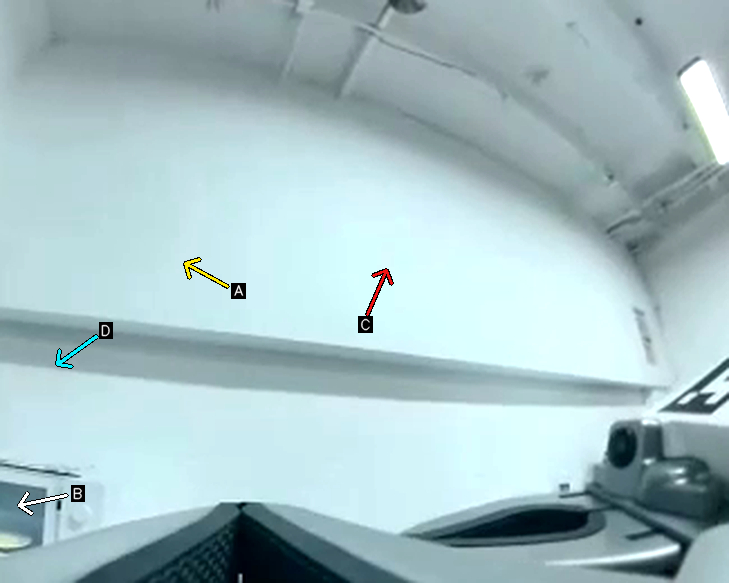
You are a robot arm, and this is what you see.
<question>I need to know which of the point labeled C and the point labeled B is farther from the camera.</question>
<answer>point labeled C</answer>
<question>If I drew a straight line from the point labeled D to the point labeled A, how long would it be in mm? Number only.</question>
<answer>576</answer>
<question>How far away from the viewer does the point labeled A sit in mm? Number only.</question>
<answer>1045</answer>
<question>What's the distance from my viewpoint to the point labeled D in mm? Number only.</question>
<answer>789</answer>
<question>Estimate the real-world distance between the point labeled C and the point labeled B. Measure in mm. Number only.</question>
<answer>1565</answer>
